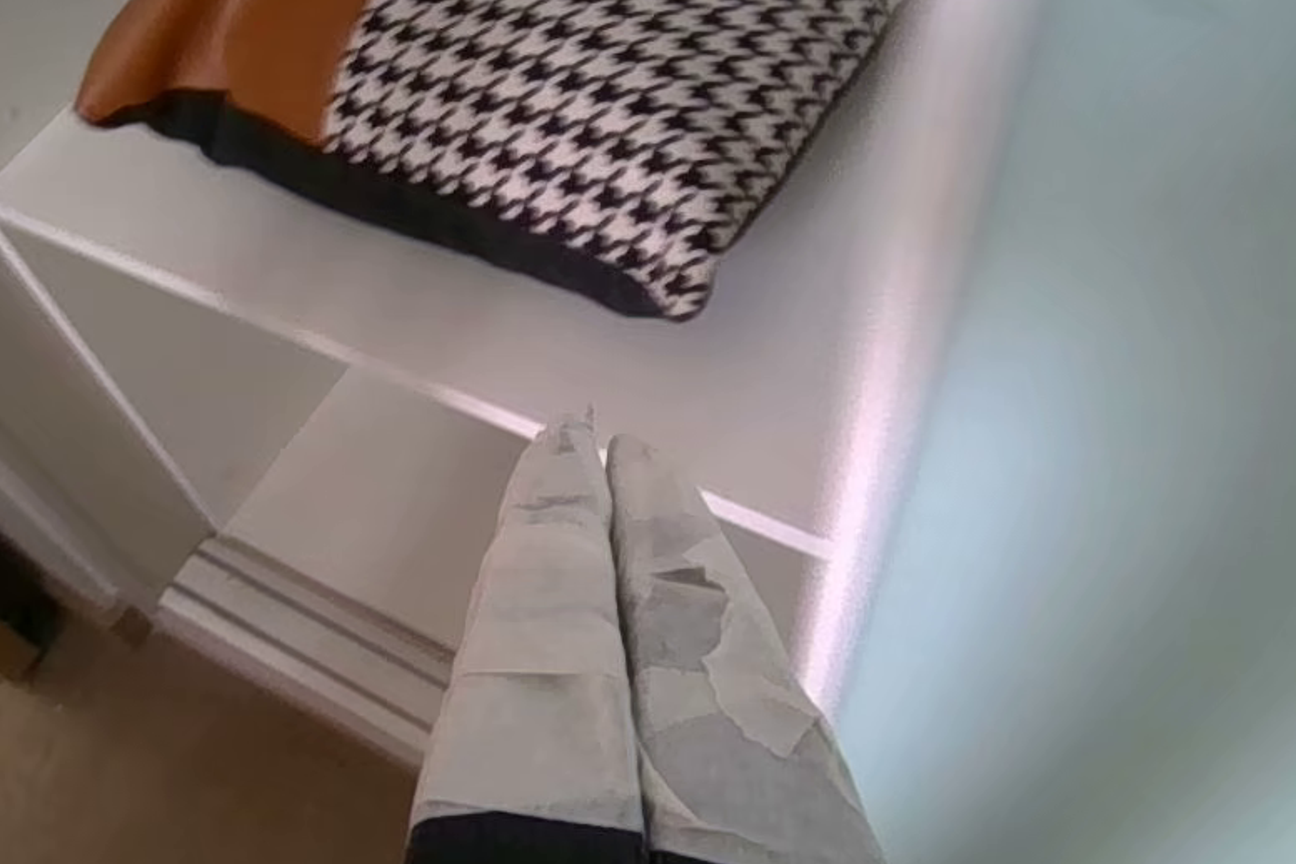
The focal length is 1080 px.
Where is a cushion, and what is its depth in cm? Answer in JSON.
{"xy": [559, 64], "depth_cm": 49.9}
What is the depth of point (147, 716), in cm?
108.7
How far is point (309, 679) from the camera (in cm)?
101.6
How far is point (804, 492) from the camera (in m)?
0.503
